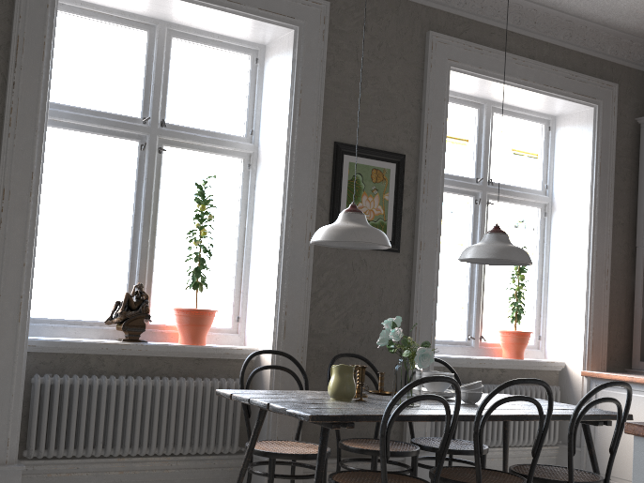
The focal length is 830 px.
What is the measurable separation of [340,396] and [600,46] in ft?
12.1

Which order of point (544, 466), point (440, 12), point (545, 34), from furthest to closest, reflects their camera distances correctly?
point (545, 34) → point (440, 12) → point (544, 466)

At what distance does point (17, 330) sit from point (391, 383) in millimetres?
2264

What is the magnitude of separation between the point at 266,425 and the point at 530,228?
7361 millimetres

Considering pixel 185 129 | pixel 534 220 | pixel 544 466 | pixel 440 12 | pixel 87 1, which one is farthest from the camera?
pixel 534 220

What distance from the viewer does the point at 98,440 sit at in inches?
168

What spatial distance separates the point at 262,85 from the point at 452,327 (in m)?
6.04

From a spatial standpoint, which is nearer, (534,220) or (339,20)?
(339,20)

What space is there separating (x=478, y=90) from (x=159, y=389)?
306 centimetres

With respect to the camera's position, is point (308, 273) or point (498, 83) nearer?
point (308, 273)

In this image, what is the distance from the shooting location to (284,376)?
470 centimetres

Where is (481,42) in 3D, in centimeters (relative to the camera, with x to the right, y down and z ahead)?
(106, -133, 560)

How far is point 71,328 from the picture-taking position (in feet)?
14.7

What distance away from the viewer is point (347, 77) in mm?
5034

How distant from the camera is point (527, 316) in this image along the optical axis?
36.5 ft

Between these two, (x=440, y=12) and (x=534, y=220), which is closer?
(x=440, y=12)

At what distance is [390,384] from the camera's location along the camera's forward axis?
510 cm

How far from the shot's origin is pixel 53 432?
4150 millimetres

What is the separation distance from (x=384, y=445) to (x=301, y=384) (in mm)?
1307

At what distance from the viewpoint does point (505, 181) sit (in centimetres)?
1102

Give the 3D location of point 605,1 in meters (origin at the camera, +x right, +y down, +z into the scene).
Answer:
(1.86, -1.58, 5.55)

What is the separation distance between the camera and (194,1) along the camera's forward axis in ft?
14.9

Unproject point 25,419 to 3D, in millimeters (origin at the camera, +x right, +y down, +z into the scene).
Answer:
(-1511, 910, 4186)
